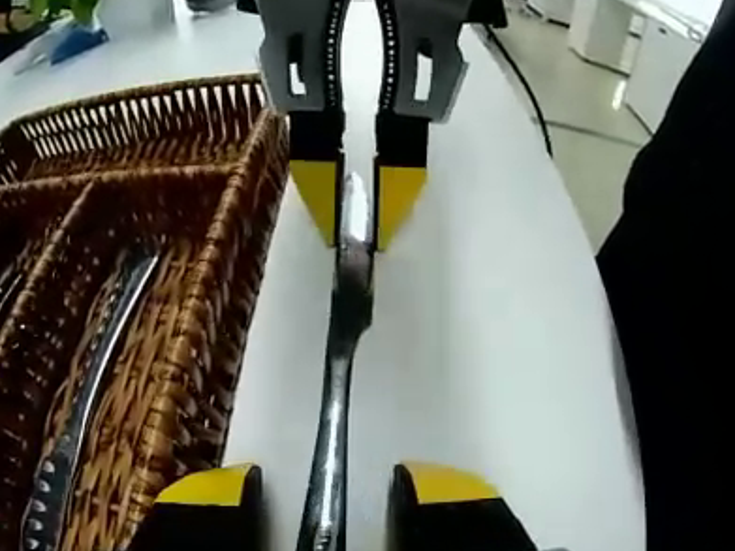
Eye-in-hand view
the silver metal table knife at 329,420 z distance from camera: 144 mm
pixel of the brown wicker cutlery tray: 218,307
